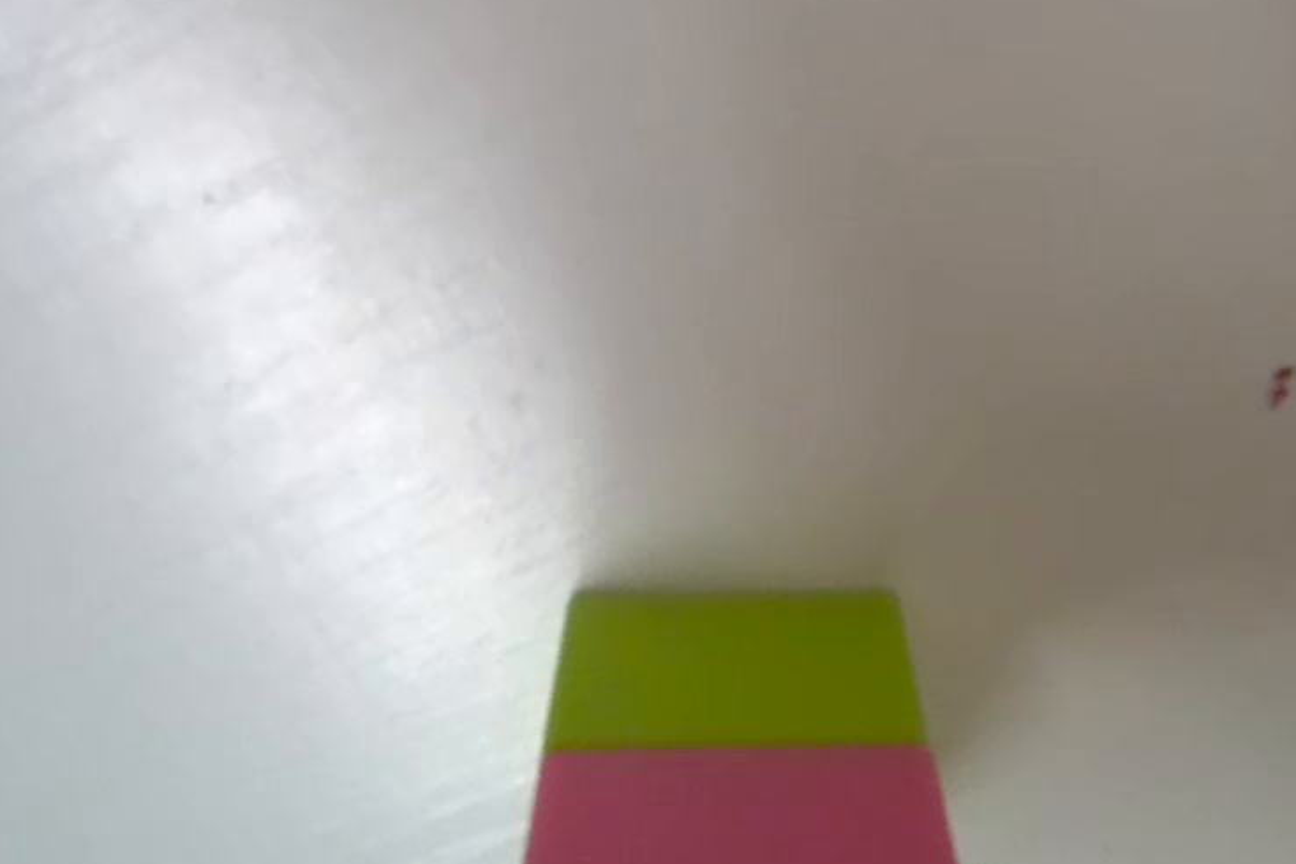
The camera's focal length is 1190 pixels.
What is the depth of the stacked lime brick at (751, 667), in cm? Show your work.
Physical size ≈ 3.1 cm
Opposite edges: (557, 673), (912, 663)
Apparent size = √((912 - 557)² + (673 - 663)²) = 355 px
Depth = focal length · physical size / apparent size = 1190 · 3.1 / 355 = 10.4 cm
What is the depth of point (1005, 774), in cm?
12.7
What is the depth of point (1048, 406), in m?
0.112
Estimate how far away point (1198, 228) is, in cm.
10.6
